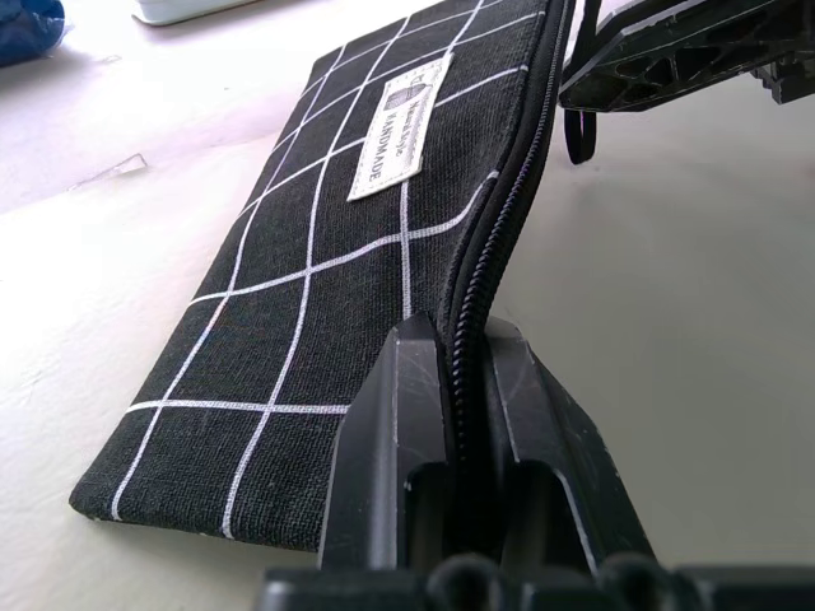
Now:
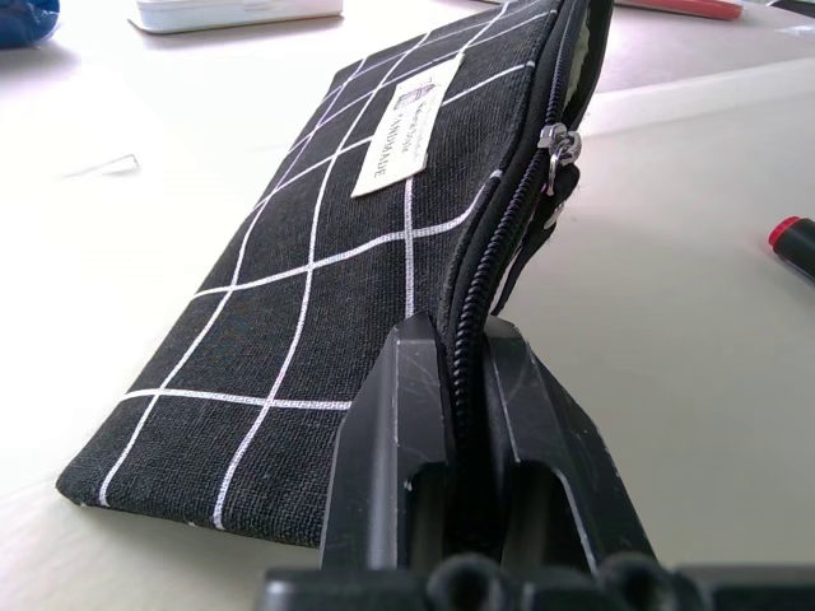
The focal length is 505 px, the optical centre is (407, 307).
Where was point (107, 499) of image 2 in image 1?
[119, 514]
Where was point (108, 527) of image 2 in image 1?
[122, 539]
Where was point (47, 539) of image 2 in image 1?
[66, 552]
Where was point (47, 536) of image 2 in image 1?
[66, 549]
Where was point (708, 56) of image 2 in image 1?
out of view
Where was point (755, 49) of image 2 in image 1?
out of view
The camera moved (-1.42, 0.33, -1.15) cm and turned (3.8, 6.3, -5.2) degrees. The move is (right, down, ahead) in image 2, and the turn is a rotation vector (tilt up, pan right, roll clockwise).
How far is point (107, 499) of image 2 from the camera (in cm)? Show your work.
Same point in image 1: (119, 514)
Lens distortion: small
Without the rotation = (119, 514) rotated by (-3.8, -6.3, 5.2) degrees = (8, 539)
Parallax in x = 8 - 107 = -99 px
Pixels from centre = 8 - 407 = -399 px
Depth = (focal length * move right - pixels from centre * move ahead) / parallax = (505 * (-1.42) - (-399) * (-1.15)) / (-99) = (-717.1 - 458.85) / (-99) = -1175.95 / (-99) = 11.9 cm
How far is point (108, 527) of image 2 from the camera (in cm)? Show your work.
Same point in image 1: (122, 539)
Lens distortion: small
Without the rotation = (122, 539) rotated by (-3.8, -6.3, 5.2) degrees = (8, 568)
Parallax in x = 8 - 108 = -100 px
Pixels from centre = 8 - 407 = -399 px
Depth = (focal length * move right - pixels from centre * move ahead) / parallax = (505 * (-1.42) - (-399) * (-1.15)) / (-100) = (-717.1 - 458.85) / (-100) = -1175.95 / (-100) = 11.8 cm
